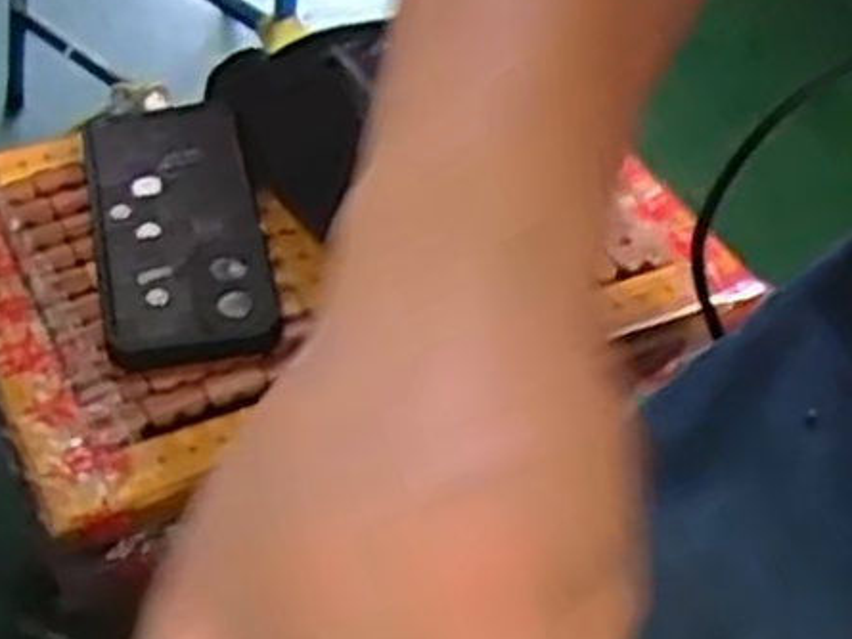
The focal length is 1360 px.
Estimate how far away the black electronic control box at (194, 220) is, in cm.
65.7
